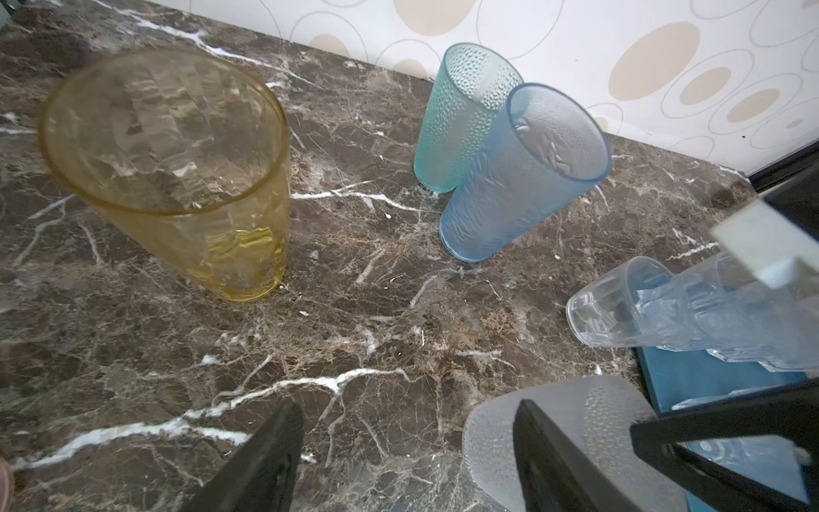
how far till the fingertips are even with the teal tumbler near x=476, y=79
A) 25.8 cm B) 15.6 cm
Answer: A)
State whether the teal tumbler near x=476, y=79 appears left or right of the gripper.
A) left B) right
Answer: B)
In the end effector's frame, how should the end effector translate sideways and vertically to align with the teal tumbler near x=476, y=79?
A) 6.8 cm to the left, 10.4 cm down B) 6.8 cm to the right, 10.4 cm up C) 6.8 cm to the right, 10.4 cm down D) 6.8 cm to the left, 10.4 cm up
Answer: B)
